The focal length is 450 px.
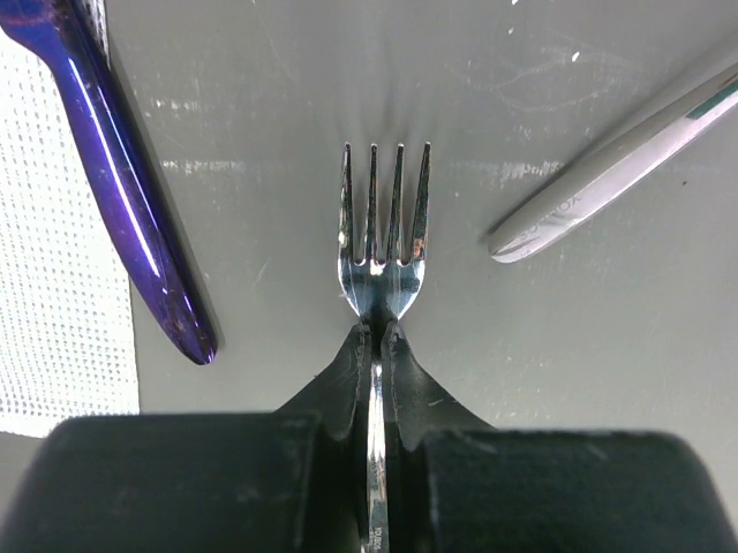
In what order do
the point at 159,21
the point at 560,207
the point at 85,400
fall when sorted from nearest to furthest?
the point at 159,21 → the point at 560,207 → the point at 85,400

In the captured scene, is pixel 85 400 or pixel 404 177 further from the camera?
pixel 85 400

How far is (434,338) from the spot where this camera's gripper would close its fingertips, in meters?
0.020

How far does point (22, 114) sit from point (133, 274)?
0.165 feet

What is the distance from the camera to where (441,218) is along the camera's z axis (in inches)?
5.26

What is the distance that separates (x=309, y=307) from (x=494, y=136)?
7.6cm

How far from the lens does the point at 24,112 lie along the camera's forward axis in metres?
0.119

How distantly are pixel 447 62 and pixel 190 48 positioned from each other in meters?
0.065

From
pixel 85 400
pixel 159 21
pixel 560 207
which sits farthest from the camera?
pixel 85 400

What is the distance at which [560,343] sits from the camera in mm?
155

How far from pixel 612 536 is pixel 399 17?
0.374 ft

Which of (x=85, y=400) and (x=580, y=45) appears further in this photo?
(x=85, y=400)

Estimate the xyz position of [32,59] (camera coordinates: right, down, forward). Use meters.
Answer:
(-0.087, -0.055, 0.113)

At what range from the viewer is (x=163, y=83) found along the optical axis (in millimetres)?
116

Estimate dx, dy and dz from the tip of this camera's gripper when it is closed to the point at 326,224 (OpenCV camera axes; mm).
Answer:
(-15, -35, -15)

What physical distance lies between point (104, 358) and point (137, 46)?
0.338ft

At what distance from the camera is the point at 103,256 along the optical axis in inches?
5.43

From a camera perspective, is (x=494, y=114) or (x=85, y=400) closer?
(x=494, y=114)

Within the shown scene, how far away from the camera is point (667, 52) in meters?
0.113

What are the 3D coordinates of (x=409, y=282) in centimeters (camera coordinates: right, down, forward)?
(1.0, 0.2, 13.3)

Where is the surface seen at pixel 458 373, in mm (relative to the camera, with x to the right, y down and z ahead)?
(30, 35, 161)

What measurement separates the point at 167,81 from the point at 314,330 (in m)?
0.084

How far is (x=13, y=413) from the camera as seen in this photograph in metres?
0.168

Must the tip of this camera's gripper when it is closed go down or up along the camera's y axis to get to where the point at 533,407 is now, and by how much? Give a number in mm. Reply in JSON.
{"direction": "down", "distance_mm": 30}

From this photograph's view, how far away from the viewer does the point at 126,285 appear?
14.3cm

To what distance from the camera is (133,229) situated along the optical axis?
0.420 ft

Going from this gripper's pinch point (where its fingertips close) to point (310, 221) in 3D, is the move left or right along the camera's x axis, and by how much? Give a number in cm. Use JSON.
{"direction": "left", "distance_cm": 2.0}
